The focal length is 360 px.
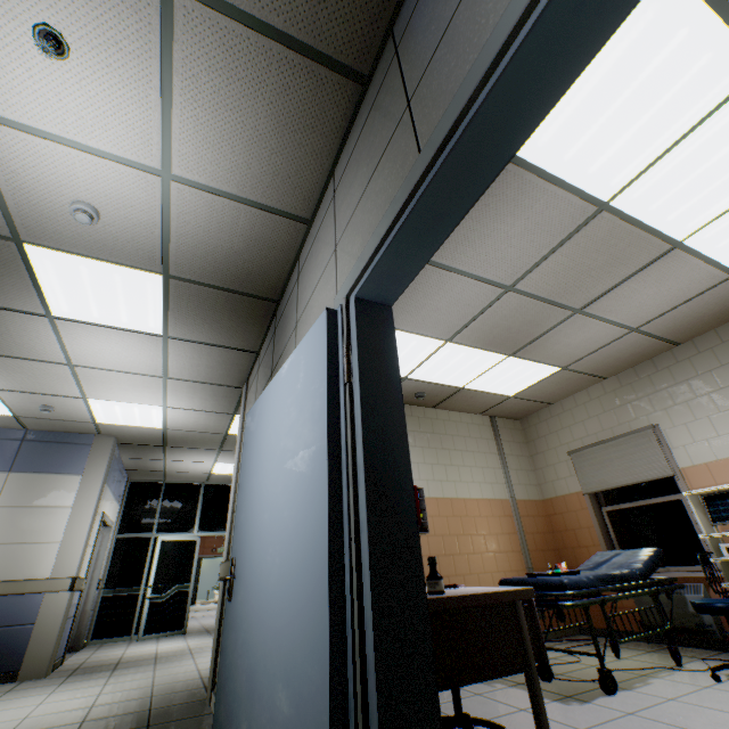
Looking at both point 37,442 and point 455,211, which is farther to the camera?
point 37,442

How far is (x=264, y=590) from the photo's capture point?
5.41ft

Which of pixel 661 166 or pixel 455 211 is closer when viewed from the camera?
pixel 455 211

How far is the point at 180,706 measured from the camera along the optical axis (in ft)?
10.8

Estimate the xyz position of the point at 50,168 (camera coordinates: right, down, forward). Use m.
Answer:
(-1.98, -1.24, 2.30)

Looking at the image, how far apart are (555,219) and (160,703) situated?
555 centimetres

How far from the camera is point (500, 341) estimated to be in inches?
174

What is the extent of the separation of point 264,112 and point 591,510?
6304mm

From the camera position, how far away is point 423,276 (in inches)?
132

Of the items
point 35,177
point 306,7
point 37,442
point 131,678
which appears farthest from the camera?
point 37,442

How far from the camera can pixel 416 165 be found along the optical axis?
1.26m

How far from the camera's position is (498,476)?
6055 mm

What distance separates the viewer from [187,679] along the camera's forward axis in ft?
13.8

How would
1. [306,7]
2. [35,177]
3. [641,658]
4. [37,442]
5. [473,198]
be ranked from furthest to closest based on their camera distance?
[37,442], [641,658], [35,177], [306,7], [473,198]

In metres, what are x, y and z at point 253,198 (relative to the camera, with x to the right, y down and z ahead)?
(-0.78, -1.17, 2.57)

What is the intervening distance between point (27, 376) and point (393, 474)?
531 centimetres

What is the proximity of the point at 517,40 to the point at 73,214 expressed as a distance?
2880 mm

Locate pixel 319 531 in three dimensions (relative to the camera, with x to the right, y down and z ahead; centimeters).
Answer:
(-16, 59, 130)

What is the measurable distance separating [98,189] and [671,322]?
18.8ft

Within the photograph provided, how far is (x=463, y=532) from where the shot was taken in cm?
527

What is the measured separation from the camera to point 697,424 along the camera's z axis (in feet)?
14.6

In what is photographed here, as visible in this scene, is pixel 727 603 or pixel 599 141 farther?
pixel 727 603

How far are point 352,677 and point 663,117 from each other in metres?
3.30
